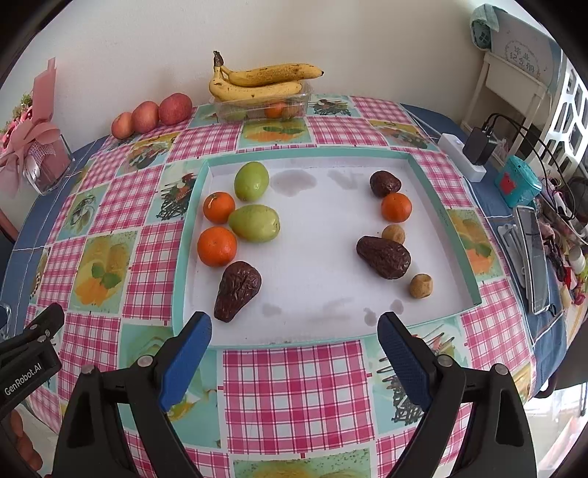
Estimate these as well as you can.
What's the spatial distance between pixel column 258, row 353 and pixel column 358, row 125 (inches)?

It's about 15.8 in.

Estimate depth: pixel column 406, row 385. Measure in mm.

70 mm.

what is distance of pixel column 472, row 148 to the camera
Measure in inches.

It's about 10.9 in away.

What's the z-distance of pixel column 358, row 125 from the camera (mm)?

The camera is 361 mm from pixel column 358, row 125.

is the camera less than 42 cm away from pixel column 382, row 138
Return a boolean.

true

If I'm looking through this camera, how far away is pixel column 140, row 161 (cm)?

31.7 cm or so.

